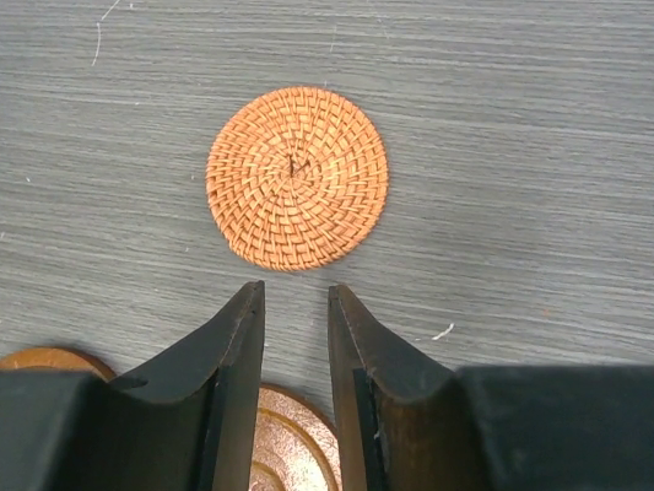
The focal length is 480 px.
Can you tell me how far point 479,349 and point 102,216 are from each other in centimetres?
21.2

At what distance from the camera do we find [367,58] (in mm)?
262

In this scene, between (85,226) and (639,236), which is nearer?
(639,236)

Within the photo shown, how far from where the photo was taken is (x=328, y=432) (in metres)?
0.224

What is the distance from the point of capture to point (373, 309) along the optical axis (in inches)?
9.43

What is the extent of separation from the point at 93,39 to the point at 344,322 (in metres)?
0.273

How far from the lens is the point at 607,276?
9.02 inches

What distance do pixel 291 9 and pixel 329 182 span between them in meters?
0.109

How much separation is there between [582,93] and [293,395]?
0.206 m

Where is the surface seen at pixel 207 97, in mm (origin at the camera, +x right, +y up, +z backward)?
(-68, 84, -270)

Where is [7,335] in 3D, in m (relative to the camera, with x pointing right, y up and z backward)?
(-0.180, -0.051, -0.261)

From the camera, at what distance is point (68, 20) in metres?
0.291

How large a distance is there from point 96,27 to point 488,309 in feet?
0.922

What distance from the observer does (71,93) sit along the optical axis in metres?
0.282

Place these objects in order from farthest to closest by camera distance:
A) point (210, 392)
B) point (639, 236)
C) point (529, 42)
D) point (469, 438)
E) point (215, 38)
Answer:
point (215, 38)
point (529, 42)
point (639, 236)
point (210, 392)
point (469, 438)

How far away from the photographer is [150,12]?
0.284 m

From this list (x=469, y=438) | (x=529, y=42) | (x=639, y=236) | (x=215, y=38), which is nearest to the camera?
(x=469, y=438)

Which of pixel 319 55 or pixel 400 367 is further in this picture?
pixel 319 55

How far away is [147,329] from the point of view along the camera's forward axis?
9.92 inches

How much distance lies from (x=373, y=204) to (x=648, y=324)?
13.5 centimetres

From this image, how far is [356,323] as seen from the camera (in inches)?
4.17

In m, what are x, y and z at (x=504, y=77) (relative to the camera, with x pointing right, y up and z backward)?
(0.092, 0.086, -0.251)

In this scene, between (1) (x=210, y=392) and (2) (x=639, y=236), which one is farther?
(2) (x=639, y=236)
